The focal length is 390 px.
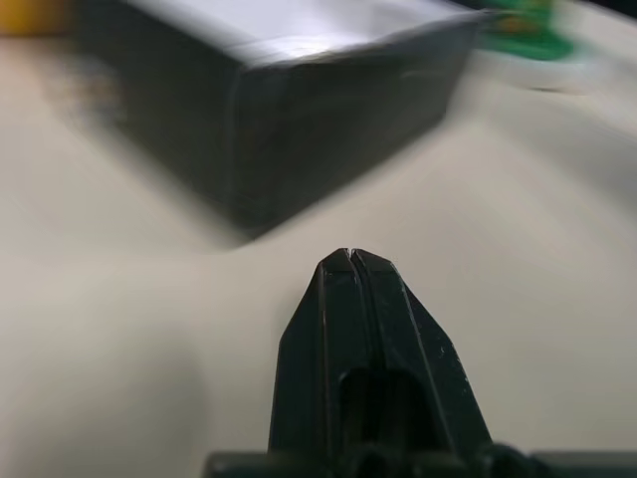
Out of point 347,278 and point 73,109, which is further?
point 73,109

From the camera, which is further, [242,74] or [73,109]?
[73,109]

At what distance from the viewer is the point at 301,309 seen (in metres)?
0.075

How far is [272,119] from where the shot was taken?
0.387 feet

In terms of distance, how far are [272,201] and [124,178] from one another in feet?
0.216

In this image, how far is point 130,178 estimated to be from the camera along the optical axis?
0.520 feet

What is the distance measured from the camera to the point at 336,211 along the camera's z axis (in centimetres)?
16.1

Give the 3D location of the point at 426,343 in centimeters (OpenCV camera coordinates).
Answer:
(1.8, 1.7, 6.4)

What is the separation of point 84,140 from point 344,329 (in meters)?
0.163

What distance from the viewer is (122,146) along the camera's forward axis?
17.2 centimetres

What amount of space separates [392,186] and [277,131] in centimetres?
7.7

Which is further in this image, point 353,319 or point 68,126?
point 68,126

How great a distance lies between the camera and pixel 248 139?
0.119m

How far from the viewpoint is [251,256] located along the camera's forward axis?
13.7 cm

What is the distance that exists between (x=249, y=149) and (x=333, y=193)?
55 mm

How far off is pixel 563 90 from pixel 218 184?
29.6 centimetres

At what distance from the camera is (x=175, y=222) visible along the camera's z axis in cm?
14.4

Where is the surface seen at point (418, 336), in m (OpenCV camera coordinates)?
(0.016, 0.016, 0.065)

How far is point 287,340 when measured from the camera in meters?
0.070

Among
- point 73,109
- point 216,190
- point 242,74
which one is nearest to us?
point 242,74

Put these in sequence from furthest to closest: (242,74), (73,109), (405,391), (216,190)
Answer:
(73,109) > (216,190) > (242,74) > (405,391)

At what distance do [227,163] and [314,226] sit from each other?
0.043 m

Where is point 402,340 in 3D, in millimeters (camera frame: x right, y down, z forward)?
(14, 16, 63)
